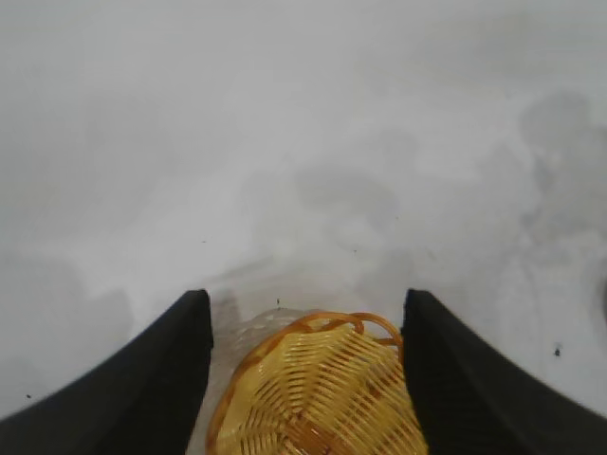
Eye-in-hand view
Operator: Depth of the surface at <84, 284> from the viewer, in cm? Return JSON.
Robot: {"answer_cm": 23}
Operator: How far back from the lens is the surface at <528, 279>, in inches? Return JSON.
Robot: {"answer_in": 14}
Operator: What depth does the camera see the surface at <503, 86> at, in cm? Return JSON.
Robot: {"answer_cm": 39}
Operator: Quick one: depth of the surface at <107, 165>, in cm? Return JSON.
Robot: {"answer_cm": 25}
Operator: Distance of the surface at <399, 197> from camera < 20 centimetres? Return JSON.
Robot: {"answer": false}
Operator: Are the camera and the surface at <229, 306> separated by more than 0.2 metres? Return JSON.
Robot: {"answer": true}
